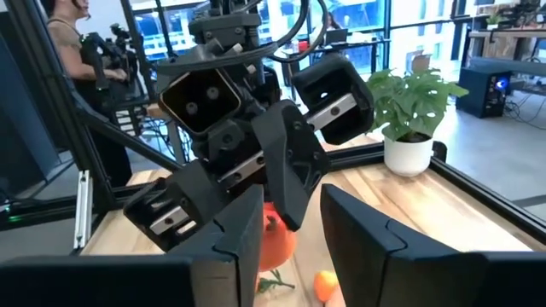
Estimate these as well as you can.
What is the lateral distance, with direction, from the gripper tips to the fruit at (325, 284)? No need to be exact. For the fruit at (325, 284): 6 centimetres to the right.
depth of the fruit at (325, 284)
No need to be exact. 35 centimetres or so.
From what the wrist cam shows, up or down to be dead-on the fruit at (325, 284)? In the picture, down.
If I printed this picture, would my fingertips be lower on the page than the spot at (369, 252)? No.
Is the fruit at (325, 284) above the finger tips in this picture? No.
